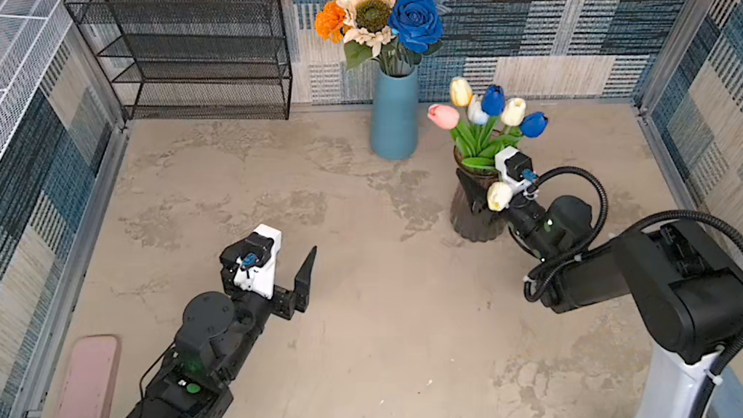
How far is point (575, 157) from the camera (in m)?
1.156
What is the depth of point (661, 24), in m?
1.141
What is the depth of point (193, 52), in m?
1.154
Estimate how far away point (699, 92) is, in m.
1.115
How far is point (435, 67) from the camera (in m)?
1.211
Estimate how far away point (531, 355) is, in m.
0.885
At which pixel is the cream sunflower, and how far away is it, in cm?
(368, 14), 78.0 cm
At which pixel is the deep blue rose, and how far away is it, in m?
(419, 19), 0.706 m
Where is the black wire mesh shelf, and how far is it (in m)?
(189, 38), 1.130 m
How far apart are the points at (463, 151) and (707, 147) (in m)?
0.565
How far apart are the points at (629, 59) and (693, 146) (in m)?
0.228
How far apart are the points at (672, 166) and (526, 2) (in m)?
0.487
